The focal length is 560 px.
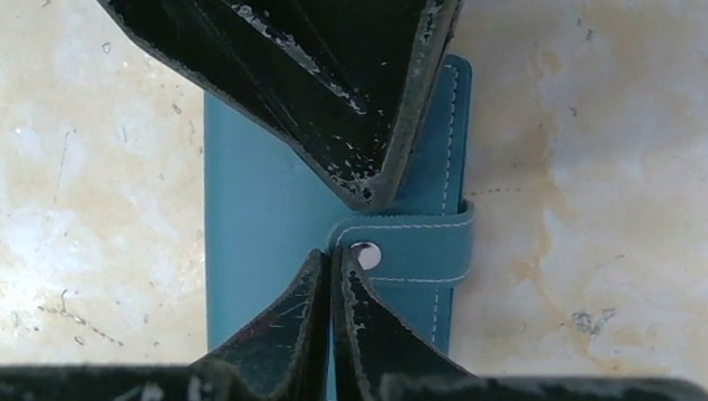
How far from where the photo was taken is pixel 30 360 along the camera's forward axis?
0.661ft

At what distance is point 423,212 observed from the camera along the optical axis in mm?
151

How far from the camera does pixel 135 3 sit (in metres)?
0.100

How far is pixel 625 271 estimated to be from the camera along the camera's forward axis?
176 mm

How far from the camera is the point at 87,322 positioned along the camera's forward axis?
19.6 centimetres

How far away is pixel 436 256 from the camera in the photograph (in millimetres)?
150

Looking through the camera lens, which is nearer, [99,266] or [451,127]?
[451,127]

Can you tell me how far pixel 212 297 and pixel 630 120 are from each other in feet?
0.450

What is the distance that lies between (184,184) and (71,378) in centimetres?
15.3

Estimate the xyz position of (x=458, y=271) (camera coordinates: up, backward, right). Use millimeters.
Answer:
(-19, -151, 28)

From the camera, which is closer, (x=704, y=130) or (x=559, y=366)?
(x=704, y=130)

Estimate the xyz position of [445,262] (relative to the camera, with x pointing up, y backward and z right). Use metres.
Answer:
(-0.016, -0.150, 0.024)

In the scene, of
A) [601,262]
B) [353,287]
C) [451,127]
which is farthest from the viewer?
[601,262]

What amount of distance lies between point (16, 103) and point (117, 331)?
0.274ft

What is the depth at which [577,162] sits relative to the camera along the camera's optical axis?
6.66 inches

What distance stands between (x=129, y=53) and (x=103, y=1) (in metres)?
0.081

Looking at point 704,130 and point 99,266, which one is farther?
point 99,266

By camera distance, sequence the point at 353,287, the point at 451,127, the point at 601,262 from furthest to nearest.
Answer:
the point at 601,262
the point at 451,127
the point at 353,287

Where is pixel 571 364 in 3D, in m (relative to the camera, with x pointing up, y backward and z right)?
(-0.053, -0.186, 0.071)

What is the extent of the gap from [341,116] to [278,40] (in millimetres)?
24

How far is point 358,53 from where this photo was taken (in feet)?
0.345

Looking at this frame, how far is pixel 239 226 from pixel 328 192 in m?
0.030

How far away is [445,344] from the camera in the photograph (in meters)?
0.159
